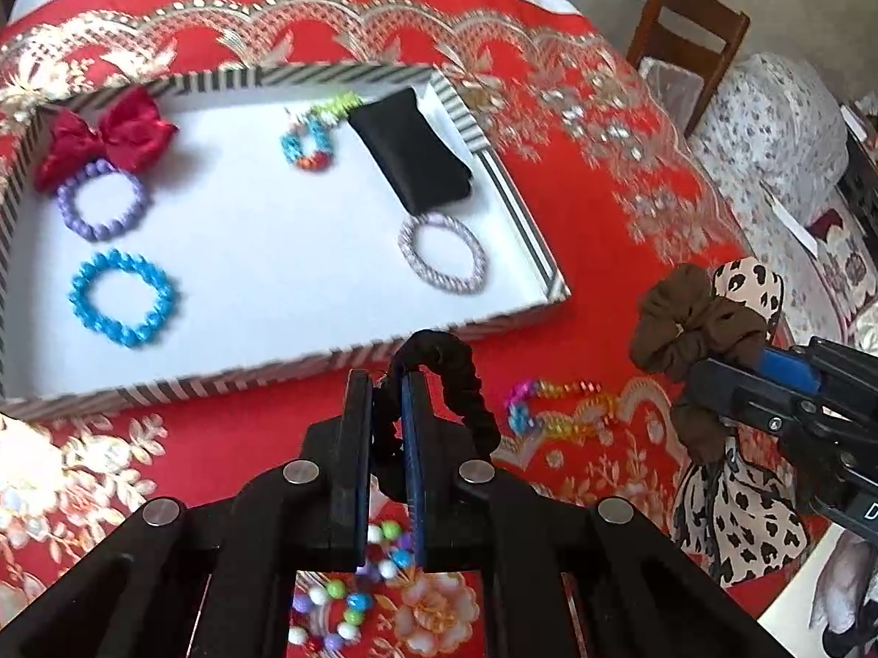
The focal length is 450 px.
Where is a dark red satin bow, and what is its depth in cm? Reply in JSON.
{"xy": [130, 135], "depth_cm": 25.9}
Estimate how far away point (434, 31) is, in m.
0.422
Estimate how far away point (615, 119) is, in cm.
45.4
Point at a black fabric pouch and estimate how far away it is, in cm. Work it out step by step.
Position in the image: (423, 171)
Edge pixels: (382, 171), (437, 135)
Apparent size = √((437 − 382)² + (171 − 135)²) = 66 px
Real size ≈ 4.6 cm
Distance = focal length × real size ÷ apparent size = 450 × 4.6 ÷ 66 = 31.4 cm
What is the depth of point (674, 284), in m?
0.140
